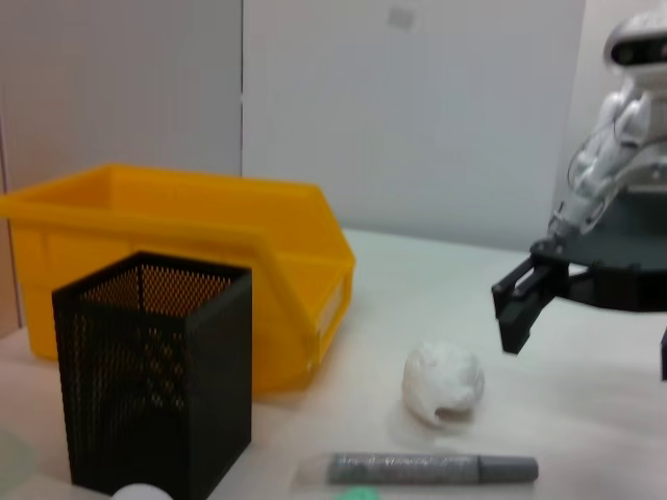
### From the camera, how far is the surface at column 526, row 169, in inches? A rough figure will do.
30 inches.

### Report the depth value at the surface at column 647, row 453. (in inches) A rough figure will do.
15 inches.

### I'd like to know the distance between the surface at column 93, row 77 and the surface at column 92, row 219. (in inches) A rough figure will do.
8 inches.

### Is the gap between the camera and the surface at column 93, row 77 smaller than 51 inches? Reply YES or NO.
YES.

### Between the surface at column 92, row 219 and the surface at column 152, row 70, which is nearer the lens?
The surface at column 92, row 219.

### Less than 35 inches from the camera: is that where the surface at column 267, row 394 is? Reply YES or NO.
YES.

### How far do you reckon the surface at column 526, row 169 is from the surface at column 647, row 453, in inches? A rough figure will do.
18 inches.

